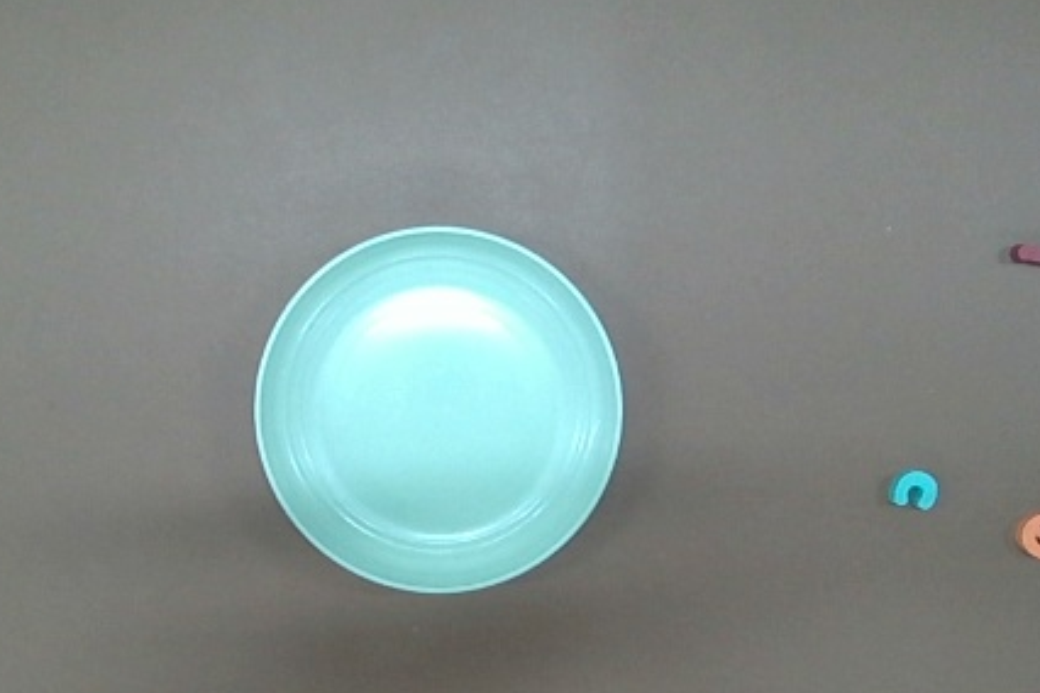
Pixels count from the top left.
Query: Before I do anything, I need to know how wide the mint-green plate is. A rough figure will do.
Result: I'd say 196 mm.
Query: What depth does the camera see the mint-green plate at? A rough figure will do.
Result: Close to 526 mm.
